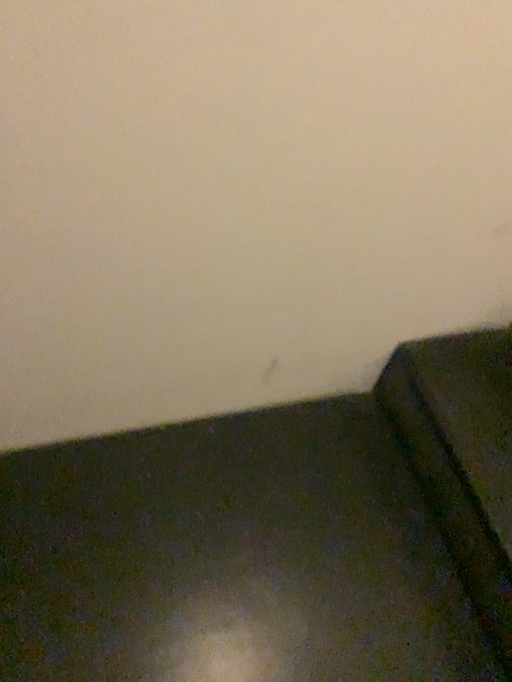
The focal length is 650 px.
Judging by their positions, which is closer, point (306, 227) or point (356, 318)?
point (306, 227)

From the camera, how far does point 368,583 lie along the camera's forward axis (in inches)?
47.7

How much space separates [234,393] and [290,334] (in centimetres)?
20

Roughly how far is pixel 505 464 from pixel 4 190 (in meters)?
0.95

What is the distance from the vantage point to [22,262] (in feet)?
2.83

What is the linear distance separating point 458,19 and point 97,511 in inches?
38.3

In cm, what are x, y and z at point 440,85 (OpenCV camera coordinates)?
(23, -32, 83)

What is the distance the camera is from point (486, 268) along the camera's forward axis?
1200 mm

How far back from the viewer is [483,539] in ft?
3.77

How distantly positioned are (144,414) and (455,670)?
2.38 feet

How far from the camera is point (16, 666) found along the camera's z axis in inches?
40.4

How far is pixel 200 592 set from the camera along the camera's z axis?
3.77 feet

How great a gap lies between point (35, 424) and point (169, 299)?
39 centimetres

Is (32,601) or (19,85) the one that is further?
(32,601)

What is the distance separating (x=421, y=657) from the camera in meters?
1.14

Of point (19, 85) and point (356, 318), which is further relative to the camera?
point (356, 318)

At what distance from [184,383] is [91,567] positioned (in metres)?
0.36

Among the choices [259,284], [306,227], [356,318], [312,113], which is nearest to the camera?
[312,113]

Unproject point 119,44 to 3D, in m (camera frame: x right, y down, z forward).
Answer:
(-0.14, -0.30, 0.66)

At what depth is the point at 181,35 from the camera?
2.21ft

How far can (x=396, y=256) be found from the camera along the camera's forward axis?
3.60ft

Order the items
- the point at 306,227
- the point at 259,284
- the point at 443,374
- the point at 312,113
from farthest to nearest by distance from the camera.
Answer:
the point at 443,374 > the point at 259,284 > the point at 306,227 > the point at 312,113

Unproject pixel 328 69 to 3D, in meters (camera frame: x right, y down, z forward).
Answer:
(0.08, -0.31, 0.76)
